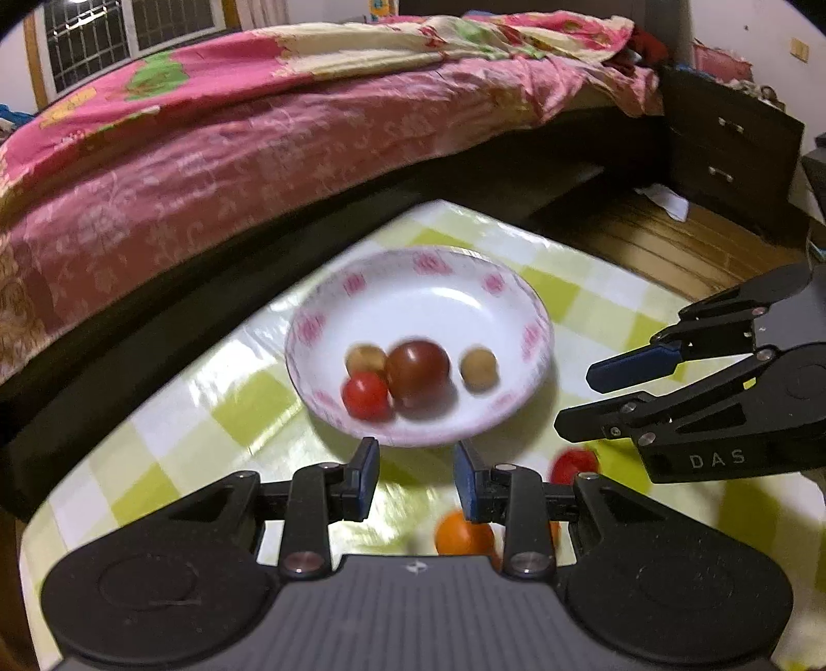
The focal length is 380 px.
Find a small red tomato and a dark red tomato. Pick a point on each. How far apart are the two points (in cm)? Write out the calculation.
Small red tomato: at (366, 395), depth ≈ 22.6 cm
Dark red tomato: at (416, 367), depth ≈ 22.6 cm
Offset in the image plane ≈ 3.4 cm
Depth offset = 22.6 - 22.6 = 0.0 cm
Straight-line distance = sqrt(offset in the image plane^2 + depth offset^2) = sqrt(3.4^2 + 0.0^2) = 3.4 cm
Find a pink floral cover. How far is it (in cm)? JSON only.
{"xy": [258, 129], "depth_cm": 26.9}
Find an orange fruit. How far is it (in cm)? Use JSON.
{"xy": [462, 533], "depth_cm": 17.3}
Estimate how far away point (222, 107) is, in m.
0.254
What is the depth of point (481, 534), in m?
0.174
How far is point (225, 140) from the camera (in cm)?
25.5
